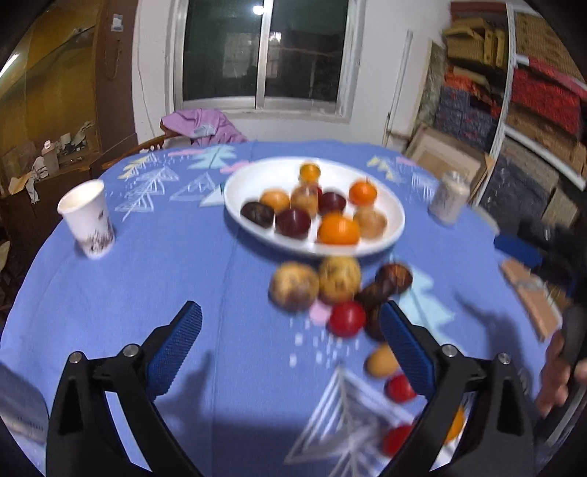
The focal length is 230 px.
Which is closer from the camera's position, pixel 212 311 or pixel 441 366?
pixel 441 366

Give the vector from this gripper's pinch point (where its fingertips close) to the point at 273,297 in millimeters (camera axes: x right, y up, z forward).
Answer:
(-15, -15, 67)

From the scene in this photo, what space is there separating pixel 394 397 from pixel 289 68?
62.85 inches

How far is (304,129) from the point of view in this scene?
132.0 centimetres

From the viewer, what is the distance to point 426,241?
12.18 inches

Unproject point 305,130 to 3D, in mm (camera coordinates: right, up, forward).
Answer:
(101, 714, 1327)

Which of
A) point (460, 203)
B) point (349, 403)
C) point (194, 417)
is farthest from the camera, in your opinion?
point (460, 203)

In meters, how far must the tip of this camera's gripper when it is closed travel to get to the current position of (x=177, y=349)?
0.07

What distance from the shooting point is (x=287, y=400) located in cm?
13.9

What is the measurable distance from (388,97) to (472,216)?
1245 millimetres

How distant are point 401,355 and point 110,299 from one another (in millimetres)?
260

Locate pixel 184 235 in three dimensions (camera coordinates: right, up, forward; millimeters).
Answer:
(-136, 8, 269)

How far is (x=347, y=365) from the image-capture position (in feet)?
0.54

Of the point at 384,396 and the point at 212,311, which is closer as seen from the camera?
the point at 384,396

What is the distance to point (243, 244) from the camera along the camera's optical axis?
0.27 m

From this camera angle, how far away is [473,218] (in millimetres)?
390

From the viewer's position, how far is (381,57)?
1006 mm

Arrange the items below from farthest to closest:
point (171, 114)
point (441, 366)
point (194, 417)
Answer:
point (171, 114) → point (194, 417) → point (441, 366)

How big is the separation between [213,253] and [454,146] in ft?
4.76

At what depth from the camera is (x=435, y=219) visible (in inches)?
14.22

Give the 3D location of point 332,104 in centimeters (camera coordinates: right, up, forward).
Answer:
(29.5, 95.1, 133.0)

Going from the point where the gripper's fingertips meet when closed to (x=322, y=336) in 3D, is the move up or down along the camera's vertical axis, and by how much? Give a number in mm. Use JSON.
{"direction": "down", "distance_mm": 49}

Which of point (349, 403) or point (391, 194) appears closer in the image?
point (349, 403)

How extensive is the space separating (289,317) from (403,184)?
0.43m

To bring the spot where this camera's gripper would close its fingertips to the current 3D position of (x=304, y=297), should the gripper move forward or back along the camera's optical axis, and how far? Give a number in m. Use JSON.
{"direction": "forward", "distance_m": 0.057}

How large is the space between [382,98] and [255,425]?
5.501 ft

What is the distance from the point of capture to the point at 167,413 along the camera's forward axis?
114mm
